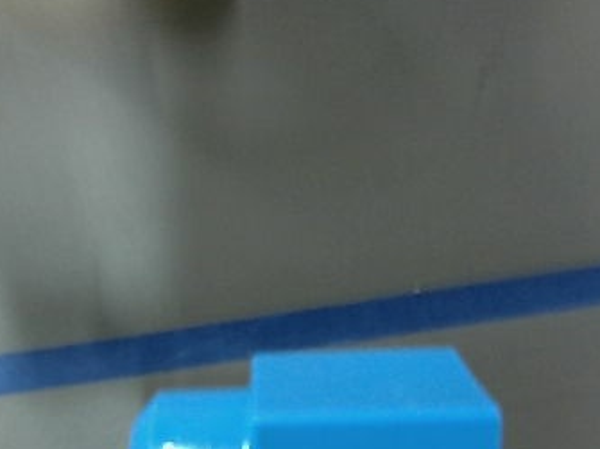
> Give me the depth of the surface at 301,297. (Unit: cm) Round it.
Close to 23 cm.
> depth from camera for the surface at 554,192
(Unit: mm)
It's roughly 232 mm from the lens.
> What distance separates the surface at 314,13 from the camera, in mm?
221 mm or so.
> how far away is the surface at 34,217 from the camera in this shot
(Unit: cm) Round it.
It's about 22 cm away.
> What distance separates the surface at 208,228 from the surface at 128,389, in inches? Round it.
Around 2 in.
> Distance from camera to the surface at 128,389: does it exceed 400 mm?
no
